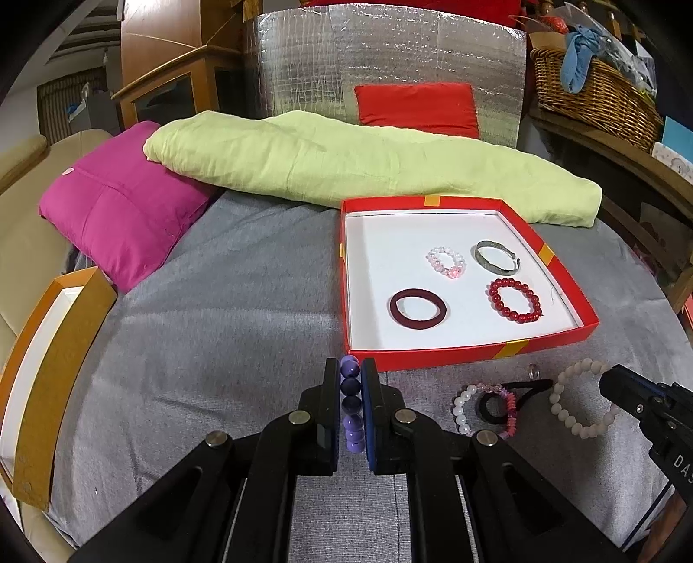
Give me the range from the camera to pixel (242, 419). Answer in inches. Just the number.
6.9

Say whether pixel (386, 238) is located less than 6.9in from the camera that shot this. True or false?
false

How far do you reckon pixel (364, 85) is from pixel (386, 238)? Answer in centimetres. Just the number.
75.7

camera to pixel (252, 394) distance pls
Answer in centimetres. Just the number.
19.3

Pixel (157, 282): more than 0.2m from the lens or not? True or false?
true

